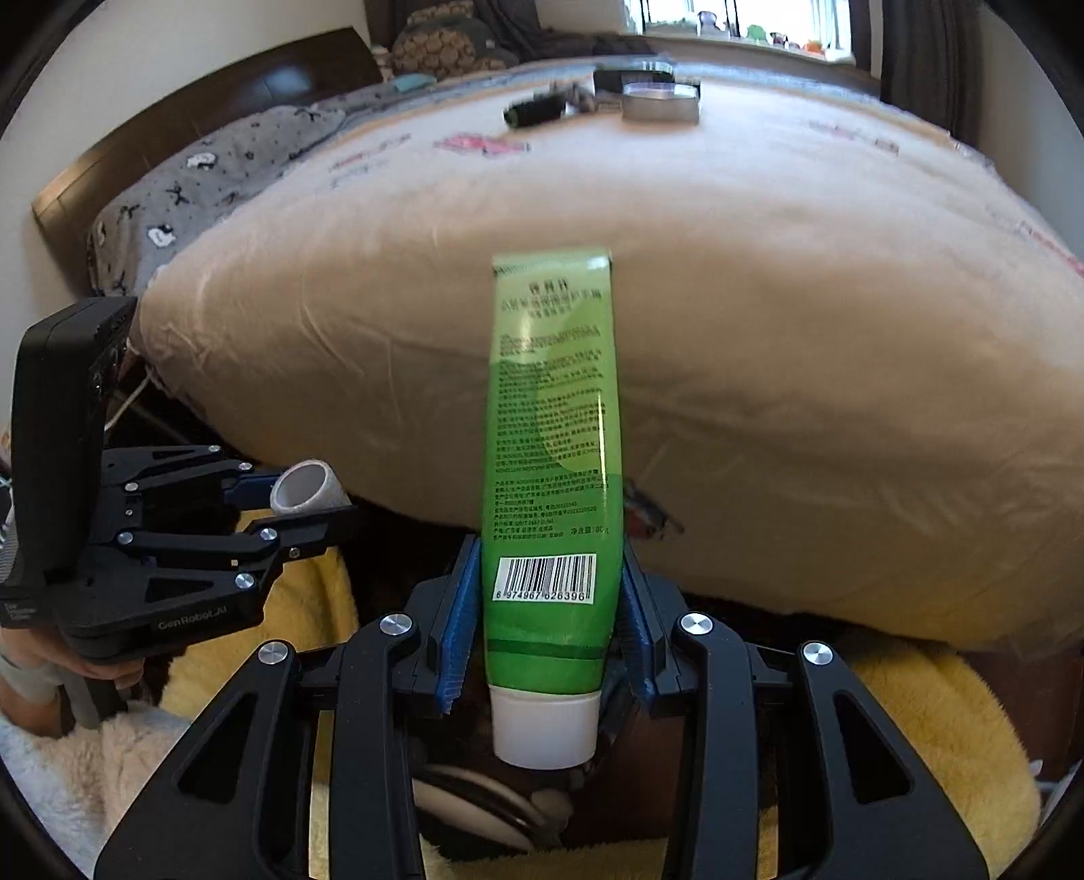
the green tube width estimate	4 centimetres
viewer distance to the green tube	10 centimetres
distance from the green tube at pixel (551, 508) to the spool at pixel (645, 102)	32 centimetres
